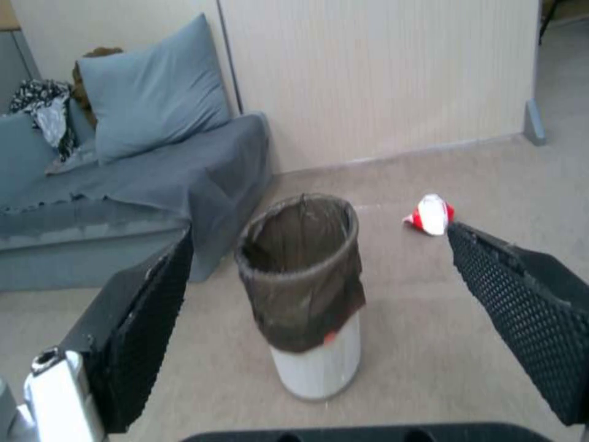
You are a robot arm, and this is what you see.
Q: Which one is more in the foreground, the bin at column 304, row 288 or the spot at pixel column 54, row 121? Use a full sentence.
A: Between the spot at pixel column 54, row 121 and the bin at column 304, row 288, the nearer to the camera turns out to be the bin at column 304, row 288.
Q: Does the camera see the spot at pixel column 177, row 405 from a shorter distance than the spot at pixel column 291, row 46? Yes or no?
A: Yes.
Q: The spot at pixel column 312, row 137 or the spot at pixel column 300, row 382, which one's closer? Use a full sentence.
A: In the comparison between the spot at pixel column 300, row 382 and the spot at pixel column 312, row 137, the closer to the camera is the spot at pixel column 300, row 382.
